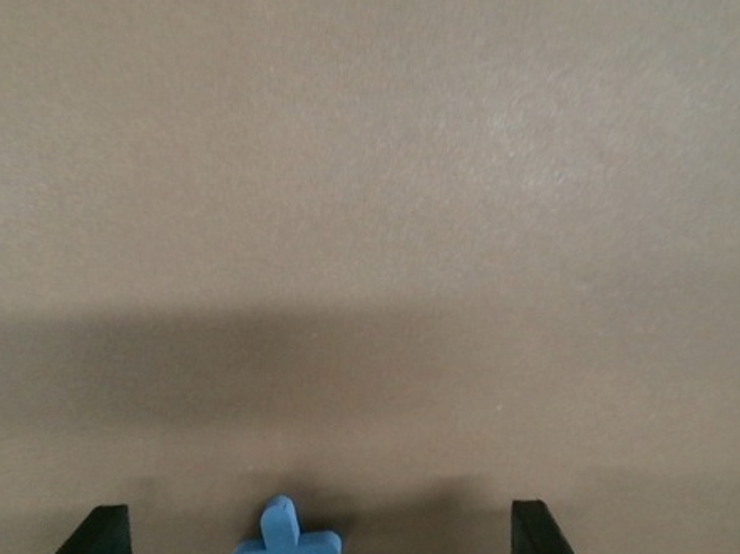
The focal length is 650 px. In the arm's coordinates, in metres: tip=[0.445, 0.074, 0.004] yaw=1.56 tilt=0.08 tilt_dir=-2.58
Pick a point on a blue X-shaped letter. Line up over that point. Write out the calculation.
Blue X-shaped letter: pixel (285, 553)
Spot straight below the gripper: (325, 498)
Gap right in the image ~ -0.010 m
Gap up in the image ~ -0.012 m
Image right, in the arm's axes = (cos(yaw), sin(yaw)) = (cos(1.56), sin(1.56)) = (0.011, 1.000)
Image up, in the arm's axes = (-sin(yaw), cos(yaw)) = (-1.000, 0.011)
Move = gap right * image right + gap up * image up = -0.010 * (0.011, 1.000) + (-0.012) * (-1.000, 0.011) = (0.012, -0.010) m
Goal = tip + move = (0.445, 0.074) + (0.012, -0.010) = (0.457, 0.064) m
Length of the move = sqrt(0.012**2 + (-0.010)**2) = 0.016 m
Lined up to begin with (within 0.02 m)? 0.016 < 0.02, so yes
